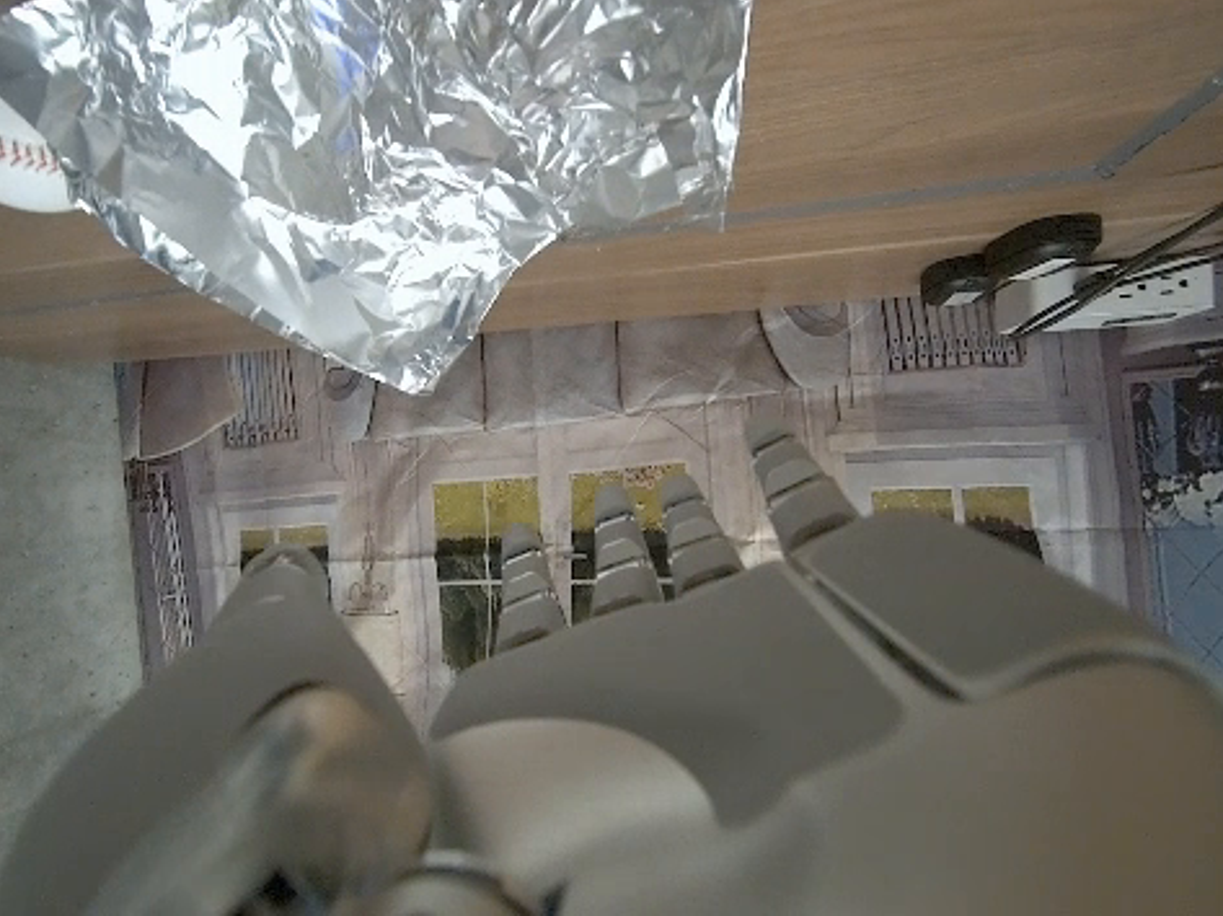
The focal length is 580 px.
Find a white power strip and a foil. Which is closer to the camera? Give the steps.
White power strip: pixel (1169, 296), depth: about 53.3 cm
Foil: pixel (337, 143), depth: about 23.1 cm
Compare the depths: 23.1 < 53.3
Answer: foil
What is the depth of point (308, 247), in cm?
26.0
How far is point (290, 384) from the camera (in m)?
0.870
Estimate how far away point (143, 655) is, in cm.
97.4
